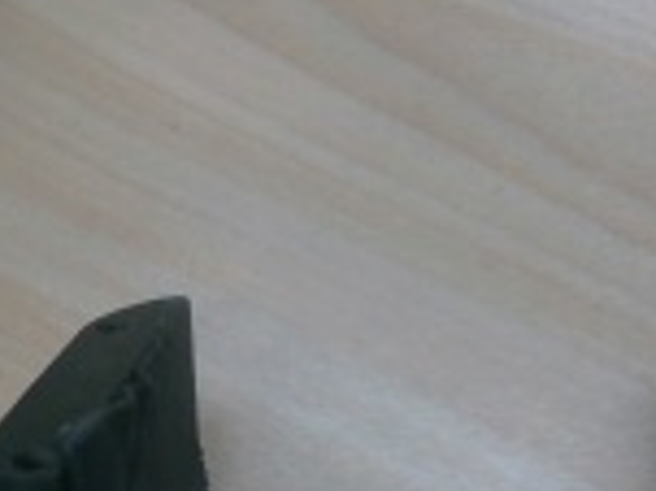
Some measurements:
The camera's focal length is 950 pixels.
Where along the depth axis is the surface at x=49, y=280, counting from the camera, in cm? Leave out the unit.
12

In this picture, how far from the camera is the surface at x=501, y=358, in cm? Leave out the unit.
12

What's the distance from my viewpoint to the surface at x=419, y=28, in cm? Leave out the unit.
14

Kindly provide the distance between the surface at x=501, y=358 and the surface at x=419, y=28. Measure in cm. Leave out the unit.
5

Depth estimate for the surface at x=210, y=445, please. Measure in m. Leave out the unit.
0.11

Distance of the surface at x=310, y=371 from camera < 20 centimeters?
yes

